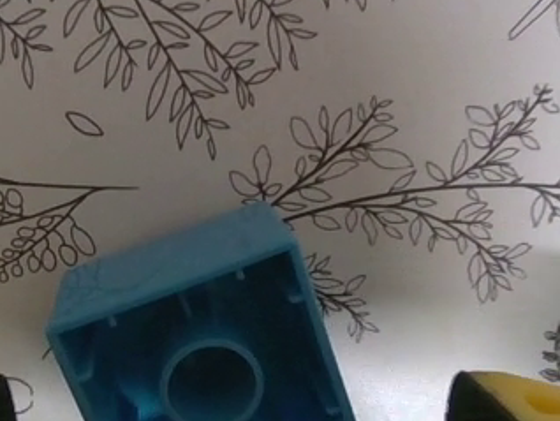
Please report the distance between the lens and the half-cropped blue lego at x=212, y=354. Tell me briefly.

The half-cropped blue lego at x=212, y=354 appears at a camera distance of 9.4 centimetres.

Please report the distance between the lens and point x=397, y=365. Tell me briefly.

Point x=397, y=365 appears at a camera distance of 11.7 centimetres.

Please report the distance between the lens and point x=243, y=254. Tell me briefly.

Point x=243, y=254 appears at a camera distance of 8.5 centimetres.

